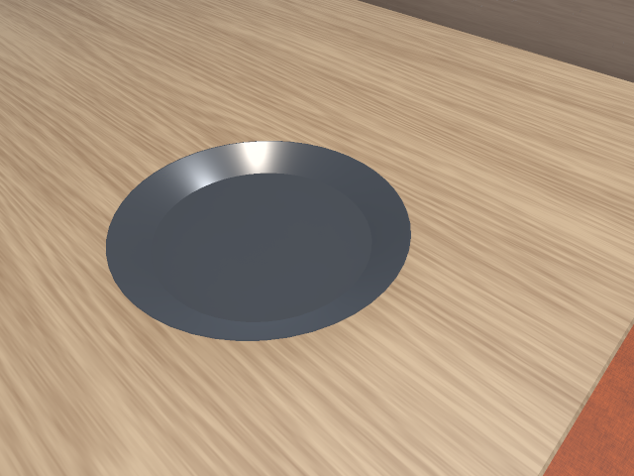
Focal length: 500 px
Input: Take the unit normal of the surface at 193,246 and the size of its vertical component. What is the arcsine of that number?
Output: 90 deg.
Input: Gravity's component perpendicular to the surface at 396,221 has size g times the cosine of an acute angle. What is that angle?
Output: 33 deg.
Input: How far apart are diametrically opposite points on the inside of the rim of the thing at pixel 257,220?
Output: 0.22 m.
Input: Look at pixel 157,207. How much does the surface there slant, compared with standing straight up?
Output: 57 deg.
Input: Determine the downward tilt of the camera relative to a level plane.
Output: 42 deg.
